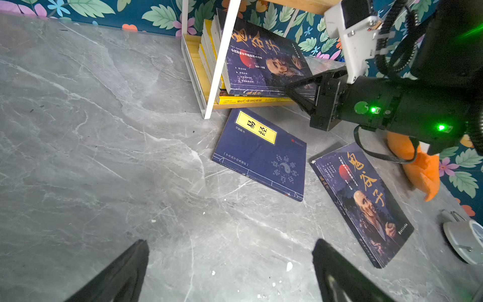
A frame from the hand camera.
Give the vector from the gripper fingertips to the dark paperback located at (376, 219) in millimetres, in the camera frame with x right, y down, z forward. (298, 77, 250)
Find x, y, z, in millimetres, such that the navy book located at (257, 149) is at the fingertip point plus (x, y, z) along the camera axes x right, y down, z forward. (52, -57, 242)
